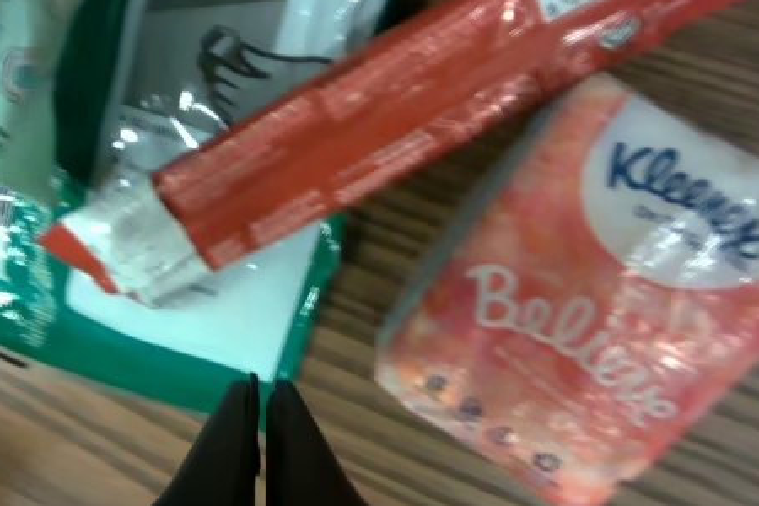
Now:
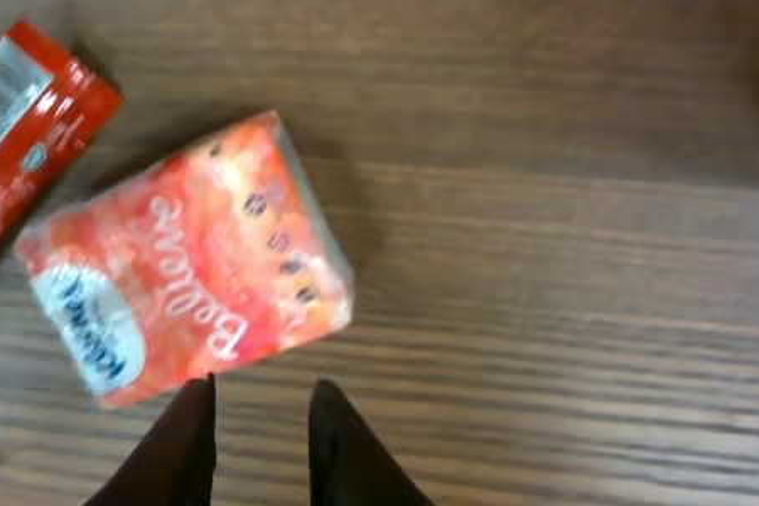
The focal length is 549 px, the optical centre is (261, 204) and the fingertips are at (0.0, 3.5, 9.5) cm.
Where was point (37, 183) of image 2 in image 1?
[592, 68]
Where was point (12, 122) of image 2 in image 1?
out of view
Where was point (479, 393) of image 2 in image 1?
out of view
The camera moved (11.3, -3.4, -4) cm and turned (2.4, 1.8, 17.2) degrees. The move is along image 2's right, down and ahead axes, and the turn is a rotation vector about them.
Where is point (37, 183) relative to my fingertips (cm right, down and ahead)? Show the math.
Match in image 1: (592, 68)
Lens distortion: small
With the camera's turn undone = (592, 68) rotated by (-2.4, -1.8, -17.2) degrees = (516, 8)
Parallax in x = 516 - 37 = 479 px
Pixels from centre = 516 - 261 = 255 px
Depth = (focal length × move right - pixels from centre × move ahead) / parallax = (549 × 11.3 - 255 × (-4)) / 479 = (6203.7 - (-1020)) / 479 = 7223.7 / 479 = 15.1 cm
Right of the camera = (x - centre x) × depth / focal length = (37 - 261) × 15.1 / 549 = -6.2 cm
Down from the camera = (y - centre y) × depth / focal length = (183 - 204) × 15.1 / 549 = -0.6 cm
Offset = (right, down, depth) - fingertips = (-6.2, -0.6, 15.1) - (0.0, 3.5, 9.5) = (-6.2, -4.1, 5.6) cm
Would closing now pinch that exact spot? no
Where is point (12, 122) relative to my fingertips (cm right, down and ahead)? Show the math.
Match in image 1: out of view, so can't triangulate
Estimated depth ≈ 14.2 cm
Right of the camera = (x - centre x) × depth / focal length = (12 - 261) × 14.2 / 549 = -6.4 cm
Down from the camera = (y - centre y) × depth / focal length = (122 - 204) × 14.2 / 549 = -2.1 cm
Offset = (right, down, depth) - fingertips = (-6.4, -2.1, 14.2) - (0.0, 3.5, 9.5) = (-6.4, -5.6, 4.7) cm
Would closing now pinch that exact spot? no
